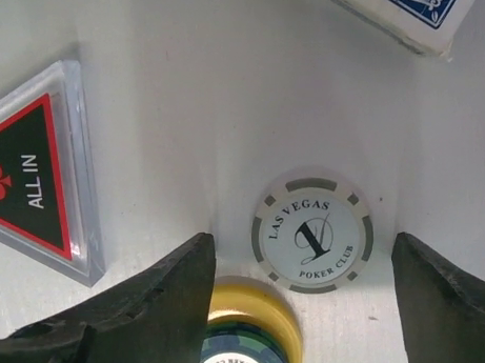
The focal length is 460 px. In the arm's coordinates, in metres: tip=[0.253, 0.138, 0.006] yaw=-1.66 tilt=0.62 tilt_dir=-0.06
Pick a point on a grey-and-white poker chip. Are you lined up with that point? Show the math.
Grey-and-white poker chip: pixel (312, 225)
Where the gripper would land if it went straight down: (304, 237)
Error right in the image ≈ 0.003 m
Error up in the image ≈ 0.004 m
Image right, in the arm's axes = (cos(yaw), sin(yaw)) = (cos(-1.66), sin(-1.66)) = (-0.089, -0.996)
Image up, in the arm's axes = (-sin(yaw), cos(yaw)) = (0.996, -0.089)
Move = error right × image right + error up × image up = 0.003 × (-0.089, -0.996) + 0.004 × (0.996, -0.089) = (0.004, -0.003) m
New position = tip + move = (0.253, 0.138) + (0.004, -0.003) = (0.257, 0.135) m
Distance to move = √(0.004² + (-0.003)²) = 0.005 m
Lined up (within 0.02 m)? 0.005 < 0.02, so yes
